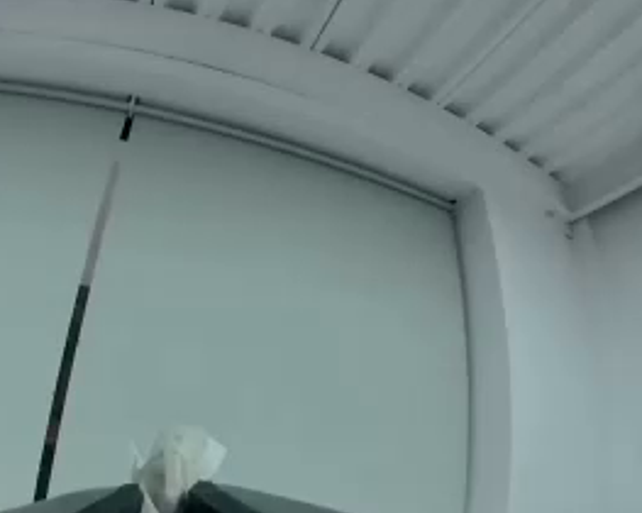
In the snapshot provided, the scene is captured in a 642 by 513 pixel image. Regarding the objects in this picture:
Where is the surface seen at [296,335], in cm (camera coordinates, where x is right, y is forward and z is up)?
(-8.6, 145.3, -30.8)

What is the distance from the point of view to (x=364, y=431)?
4.770ft

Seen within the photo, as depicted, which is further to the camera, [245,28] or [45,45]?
[245,28]

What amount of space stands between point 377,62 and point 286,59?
1.527 ft

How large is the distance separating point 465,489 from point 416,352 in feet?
2.29

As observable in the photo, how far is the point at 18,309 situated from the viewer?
0.93 metres

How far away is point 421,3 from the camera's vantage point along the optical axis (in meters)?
1.58

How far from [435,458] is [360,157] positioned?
4.781 ft

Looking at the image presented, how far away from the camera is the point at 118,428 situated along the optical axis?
38.34 inches

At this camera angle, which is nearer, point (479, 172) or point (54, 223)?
point (54, 223)

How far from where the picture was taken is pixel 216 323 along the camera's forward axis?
1.30 meters

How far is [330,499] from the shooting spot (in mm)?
1268

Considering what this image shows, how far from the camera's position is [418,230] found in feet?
6.83

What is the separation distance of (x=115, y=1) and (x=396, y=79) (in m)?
1.39

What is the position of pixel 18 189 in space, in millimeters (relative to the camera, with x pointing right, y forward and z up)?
(-1119, 1087, 305)

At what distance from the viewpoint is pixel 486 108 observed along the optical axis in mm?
2119

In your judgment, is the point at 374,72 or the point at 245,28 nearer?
the point at 245,28

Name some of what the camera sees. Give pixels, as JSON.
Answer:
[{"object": "tea bag", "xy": [174, 475]}]
